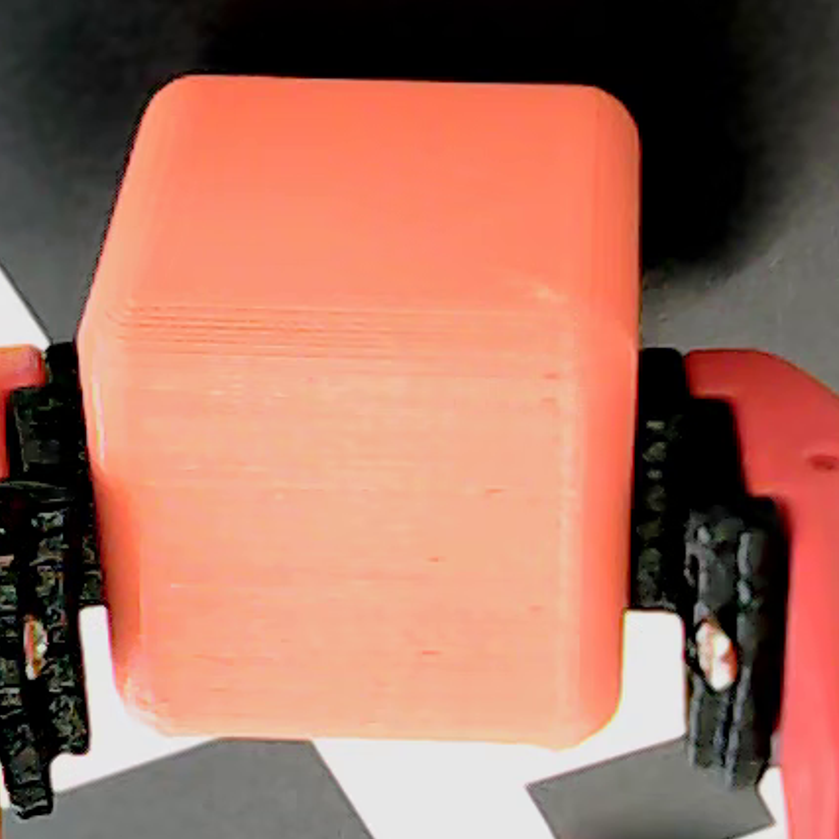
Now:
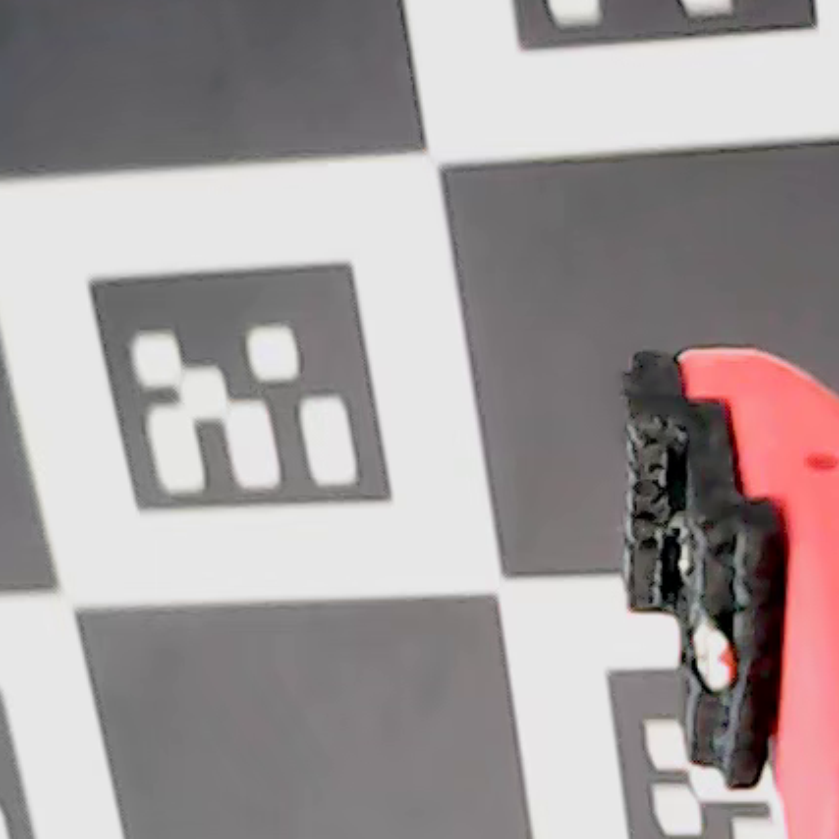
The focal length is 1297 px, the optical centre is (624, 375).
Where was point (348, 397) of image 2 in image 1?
out of view
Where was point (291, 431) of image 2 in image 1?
out of view
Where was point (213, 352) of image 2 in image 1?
out of view
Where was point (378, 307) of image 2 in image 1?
out of view
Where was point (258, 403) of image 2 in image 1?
out of view
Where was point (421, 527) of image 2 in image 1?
out of view
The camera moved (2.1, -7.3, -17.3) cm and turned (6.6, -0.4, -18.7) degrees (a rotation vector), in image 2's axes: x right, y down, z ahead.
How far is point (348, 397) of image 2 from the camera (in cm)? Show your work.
Same point in image 1: out of view, so can't triangulate
Estimated depth ≈ 18.6 cm
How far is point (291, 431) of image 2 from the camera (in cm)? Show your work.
Same point in image 1: out of view, so can't triangulate
Estimated depth ≈ 18.9 cm
